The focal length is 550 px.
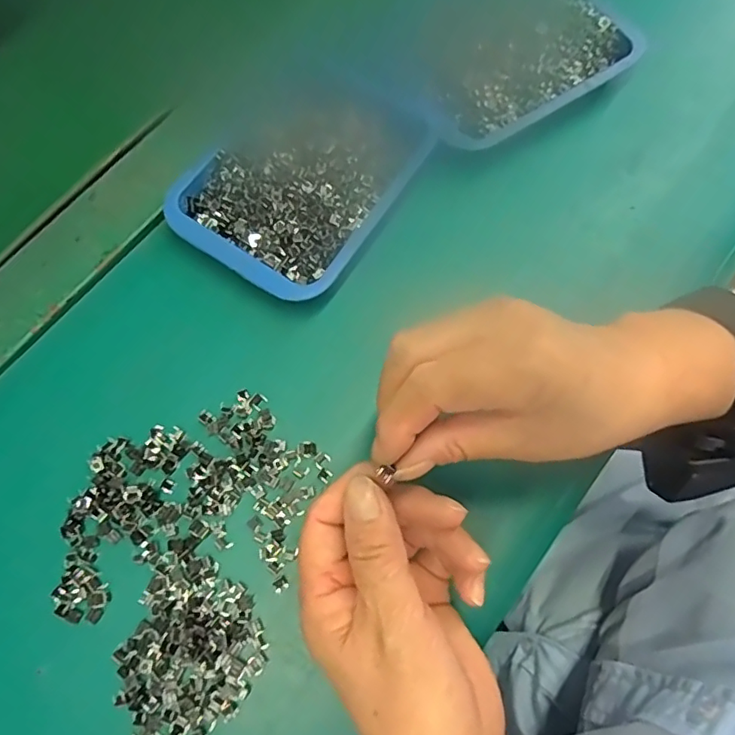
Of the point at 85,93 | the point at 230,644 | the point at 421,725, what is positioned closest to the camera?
the point at 421,725

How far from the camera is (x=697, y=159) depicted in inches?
14.37

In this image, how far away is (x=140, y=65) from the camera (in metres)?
0.936

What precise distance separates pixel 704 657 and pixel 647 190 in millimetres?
269

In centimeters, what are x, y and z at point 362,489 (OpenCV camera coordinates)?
(-0.2, 4.9, 22.3)

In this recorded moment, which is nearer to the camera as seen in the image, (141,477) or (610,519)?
(141,477)

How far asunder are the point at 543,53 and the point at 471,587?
0.321 meters

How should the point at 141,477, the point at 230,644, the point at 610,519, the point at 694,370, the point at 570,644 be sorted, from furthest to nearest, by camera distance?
the point at 610,519, the point at 570,644, the point at 141,477, the point at 230,644, the point at 694,370

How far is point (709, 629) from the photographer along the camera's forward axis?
238 mm

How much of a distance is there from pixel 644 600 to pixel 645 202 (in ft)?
0.783

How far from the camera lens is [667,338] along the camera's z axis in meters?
0.244

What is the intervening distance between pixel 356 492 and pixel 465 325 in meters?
0.079

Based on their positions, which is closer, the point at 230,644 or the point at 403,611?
the point at 403,611

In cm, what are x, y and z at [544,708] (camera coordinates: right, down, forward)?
(11.0, 21.2, 34.4)

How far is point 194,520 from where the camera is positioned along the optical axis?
29.5 cm

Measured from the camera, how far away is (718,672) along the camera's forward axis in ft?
0.723

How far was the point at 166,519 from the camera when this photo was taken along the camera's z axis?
294mm

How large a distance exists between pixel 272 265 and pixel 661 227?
0.244 m

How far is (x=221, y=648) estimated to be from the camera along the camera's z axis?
27.3 centimetres

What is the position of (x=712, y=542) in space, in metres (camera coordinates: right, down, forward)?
(0.166, 0.084, 0.266)

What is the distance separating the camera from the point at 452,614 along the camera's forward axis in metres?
0.251

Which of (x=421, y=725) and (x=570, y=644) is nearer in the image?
(x=421, y=725)

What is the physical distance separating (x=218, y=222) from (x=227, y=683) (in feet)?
0.822
